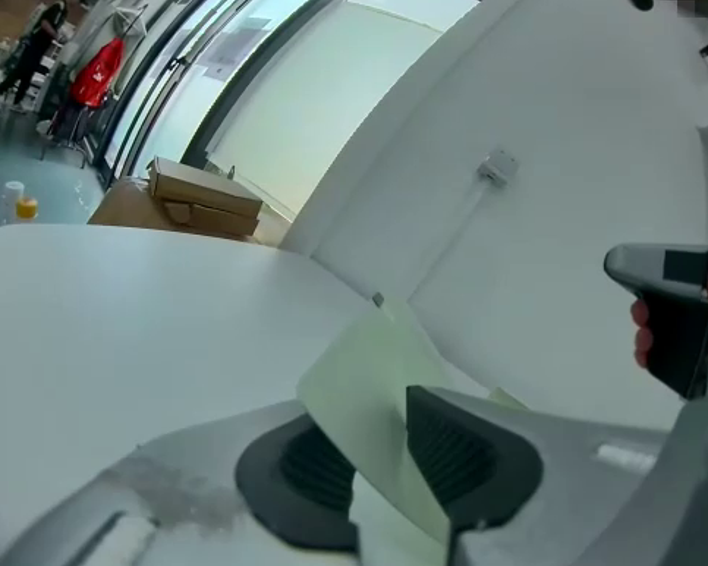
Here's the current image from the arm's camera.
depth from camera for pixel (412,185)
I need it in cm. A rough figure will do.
53 cm
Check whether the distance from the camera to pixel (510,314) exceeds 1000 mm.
No
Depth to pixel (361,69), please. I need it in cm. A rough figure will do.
79 cm
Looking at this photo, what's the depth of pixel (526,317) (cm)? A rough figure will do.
51 cm
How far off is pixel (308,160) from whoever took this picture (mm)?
903 mm
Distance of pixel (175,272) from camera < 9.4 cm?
No
